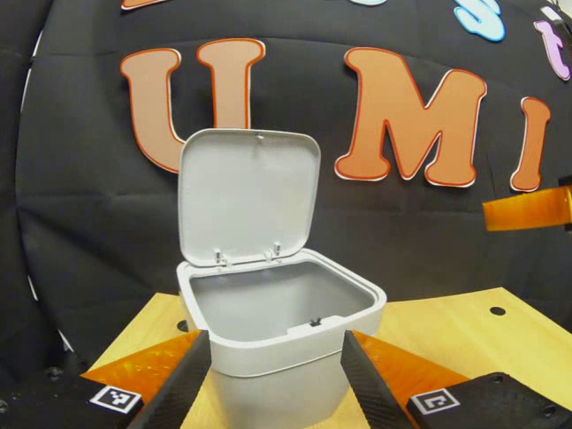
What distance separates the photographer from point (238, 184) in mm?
375

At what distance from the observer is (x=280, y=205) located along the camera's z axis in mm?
421

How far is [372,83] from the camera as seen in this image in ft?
1.647

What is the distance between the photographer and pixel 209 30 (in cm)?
46.0

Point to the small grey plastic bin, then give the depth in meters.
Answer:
(280, 345), 0.225 meters

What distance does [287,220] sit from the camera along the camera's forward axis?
17.23 inches

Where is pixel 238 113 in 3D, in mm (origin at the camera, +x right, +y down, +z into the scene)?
(-90, -217, 502)

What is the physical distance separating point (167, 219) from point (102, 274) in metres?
0.286

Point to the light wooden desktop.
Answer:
(506, 345)

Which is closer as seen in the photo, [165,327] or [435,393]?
[435,393]

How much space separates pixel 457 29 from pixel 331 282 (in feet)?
2.405

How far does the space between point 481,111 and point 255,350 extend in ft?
2.374

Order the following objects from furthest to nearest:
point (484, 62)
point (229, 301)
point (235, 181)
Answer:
point (484, 62) > point (229, 301) > point (235, 181)

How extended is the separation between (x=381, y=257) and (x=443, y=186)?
25.5 cm

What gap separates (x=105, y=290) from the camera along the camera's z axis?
0.670 metres

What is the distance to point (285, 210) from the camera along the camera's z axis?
0.428 metres

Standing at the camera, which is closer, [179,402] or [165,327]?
[179,402]

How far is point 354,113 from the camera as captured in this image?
0.534m

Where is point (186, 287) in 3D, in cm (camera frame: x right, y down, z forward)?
(-11.9, 10.1, 31.8)
